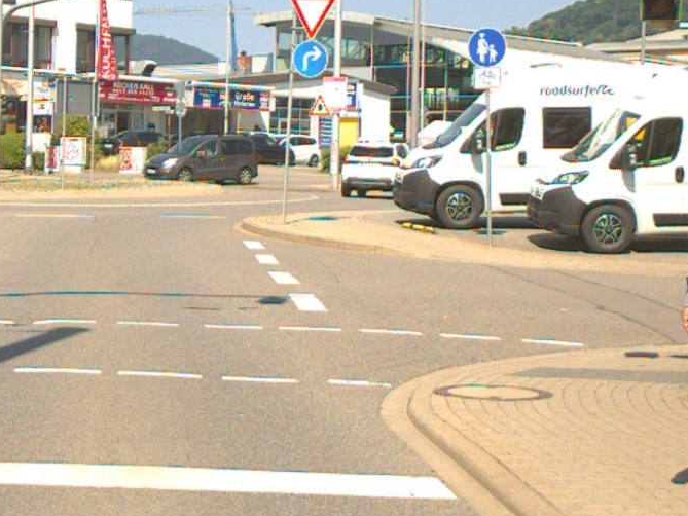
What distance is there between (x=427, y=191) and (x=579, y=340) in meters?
13.6

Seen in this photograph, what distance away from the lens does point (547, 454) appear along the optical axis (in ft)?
28.0

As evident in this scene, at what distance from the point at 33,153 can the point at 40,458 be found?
63324 millimetres

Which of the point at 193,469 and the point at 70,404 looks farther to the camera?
the point at 70,404

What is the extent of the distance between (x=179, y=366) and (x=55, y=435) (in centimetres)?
305

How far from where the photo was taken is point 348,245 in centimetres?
2548

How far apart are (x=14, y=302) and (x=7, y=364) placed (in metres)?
4.01

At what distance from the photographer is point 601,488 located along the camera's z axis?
7.65 meters

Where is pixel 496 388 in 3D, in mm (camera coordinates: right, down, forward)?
(966, 793, 10970)

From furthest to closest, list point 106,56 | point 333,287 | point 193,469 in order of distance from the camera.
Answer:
point 106,56
point 333,287
point 193,469

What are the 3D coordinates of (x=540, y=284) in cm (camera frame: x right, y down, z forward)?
(227, 28, 1990)

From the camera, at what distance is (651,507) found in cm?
736

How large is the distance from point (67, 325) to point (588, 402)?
5.06 meters

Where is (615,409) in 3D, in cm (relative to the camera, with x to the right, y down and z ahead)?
(159, 84, 1017)

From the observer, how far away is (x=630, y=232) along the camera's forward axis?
1016 inches

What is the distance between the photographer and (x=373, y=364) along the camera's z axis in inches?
484

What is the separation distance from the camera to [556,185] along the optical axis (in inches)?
1020

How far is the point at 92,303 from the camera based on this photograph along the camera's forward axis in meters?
15.5

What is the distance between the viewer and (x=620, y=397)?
10.7 meters

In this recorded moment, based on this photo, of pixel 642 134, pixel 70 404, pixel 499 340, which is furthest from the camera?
pixel 642 134

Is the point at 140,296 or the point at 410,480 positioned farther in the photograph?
the point at 140,296

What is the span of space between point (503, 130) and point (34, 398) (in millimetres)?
21023

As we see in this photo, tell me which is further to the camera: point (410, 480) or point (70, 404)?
point (70, 404)
